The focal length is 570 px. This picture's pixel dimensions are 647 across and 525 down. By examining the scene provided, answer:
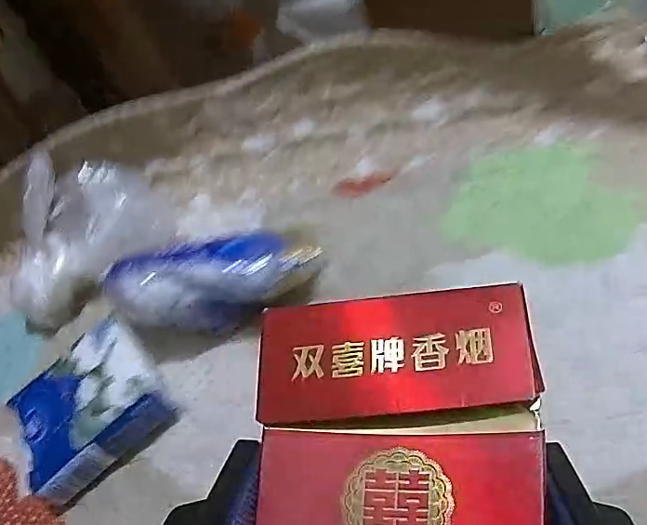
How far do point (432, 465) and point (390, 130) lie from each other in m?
0.23

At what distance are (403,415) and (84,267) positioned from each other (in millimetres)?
232

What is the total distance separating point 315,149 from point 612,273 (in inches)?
6.84

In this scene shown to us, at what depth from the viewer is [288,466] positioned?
0.10 m

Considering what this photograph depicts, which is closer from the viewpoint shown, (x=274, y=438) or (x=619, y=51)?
(x=274, y=438)

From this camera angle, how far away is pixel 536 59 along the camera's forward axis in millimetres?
276

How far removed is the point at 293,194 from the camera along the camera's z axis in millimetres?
294

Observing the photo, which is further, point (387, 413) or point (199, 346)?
point (199, 346)

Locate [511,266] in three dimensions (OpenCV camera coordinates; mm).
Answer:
(73, 1, 215)

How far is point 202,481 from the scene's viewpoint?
7.91 inches

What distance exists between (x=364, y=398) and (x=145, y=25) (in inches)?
11.01

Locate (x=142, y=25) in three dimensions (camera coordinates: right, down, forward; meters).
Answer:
(-0.107, -0.137, 0.301)

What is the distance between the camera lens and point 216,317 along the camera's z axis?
0.766 feet

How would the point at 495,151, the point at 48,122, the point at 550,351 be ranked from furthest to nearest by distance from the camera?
the point at 48,122 → the point at 495,151 → the point at 550,351

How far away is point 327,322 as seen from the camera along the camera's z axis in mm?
116

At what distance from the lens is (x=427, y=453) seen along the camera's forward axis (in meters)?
0.10

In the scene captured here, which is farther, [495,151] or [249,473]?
[495,151]

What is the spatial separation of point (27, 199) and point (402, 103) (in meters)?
0.21

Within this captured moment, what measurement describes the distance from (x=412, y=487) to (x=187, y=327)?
15.6 cm

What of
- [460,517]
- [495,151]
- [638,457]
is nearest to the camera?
[460,517]

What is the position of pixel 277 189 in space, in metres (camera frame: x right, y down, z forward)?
(-0.025, -0.039, 0.302)

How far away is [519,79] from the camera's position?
0.28 m

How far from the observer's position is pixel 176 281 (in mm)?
221
